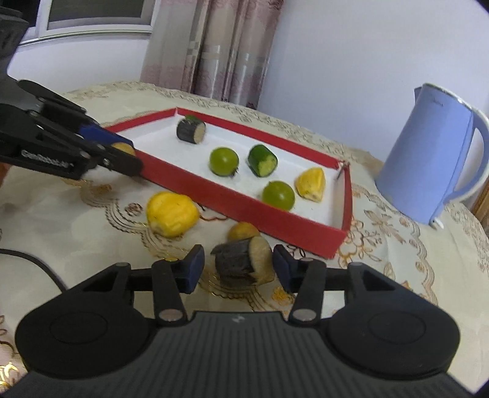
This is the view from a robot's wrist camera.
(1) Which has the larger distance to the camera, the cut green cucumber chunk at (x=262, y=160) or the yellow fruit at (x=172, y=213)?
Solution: The cut green cucumber chunk
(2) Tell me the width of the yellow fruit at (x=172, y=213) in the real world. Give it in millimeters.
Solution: 44 millimeters
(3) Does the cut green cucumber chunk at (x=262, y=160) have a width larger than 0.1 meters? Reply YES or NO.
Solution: NO
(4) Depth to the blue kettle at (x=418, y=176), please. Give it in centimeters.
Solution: 28.8 centimeters
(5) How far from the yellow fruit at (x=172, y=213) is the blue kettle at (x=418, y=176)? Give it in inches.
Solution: 14.6 inches
